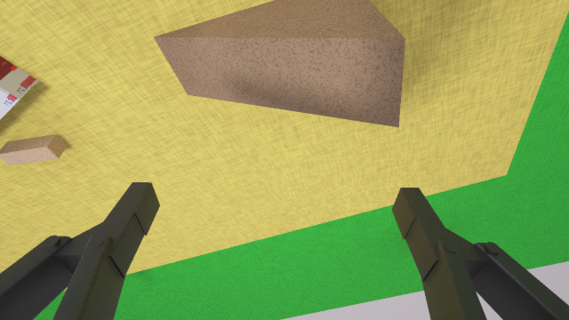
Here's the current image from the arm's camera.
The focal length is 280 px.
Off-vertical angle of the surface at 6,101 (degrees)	90
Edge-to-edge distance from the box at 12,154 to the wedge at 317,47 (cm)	16.2
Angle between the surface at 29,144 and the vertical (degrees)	0
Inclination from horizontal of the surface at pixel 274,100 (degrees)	35
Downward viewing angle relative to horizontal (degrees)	44
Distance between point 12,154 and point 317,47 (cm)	34.9
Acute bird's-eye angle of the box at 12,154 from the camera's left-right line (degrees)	7
